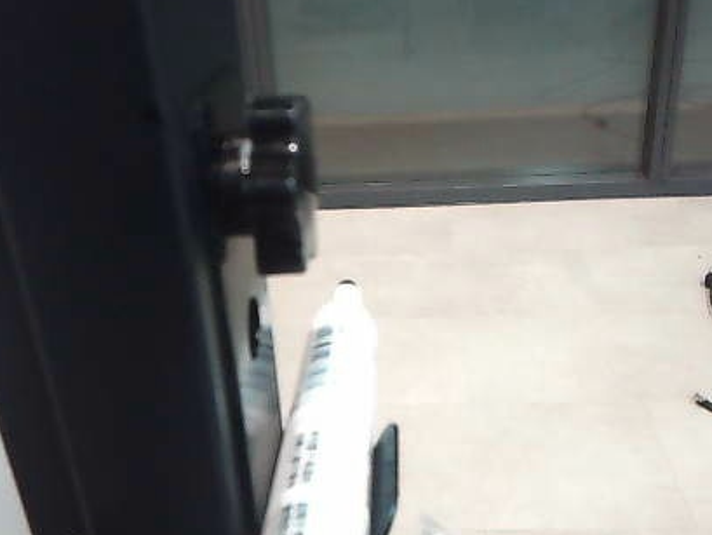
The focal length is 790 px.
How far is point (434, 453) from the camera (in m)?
1.344
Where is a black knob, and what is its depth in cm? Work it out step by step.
Position in the image: (265, 162)
Edges: (266, 96), (266, 272)
Size in the image = 272 - 96 = 176 px
True size ≈ 2.1 cm
Depth = focal length · true size / size in the image = 790 · 2.1 / 176 = 9.4 cm
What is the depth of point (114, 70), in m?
0.076
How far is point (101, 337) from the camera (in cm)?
9.0
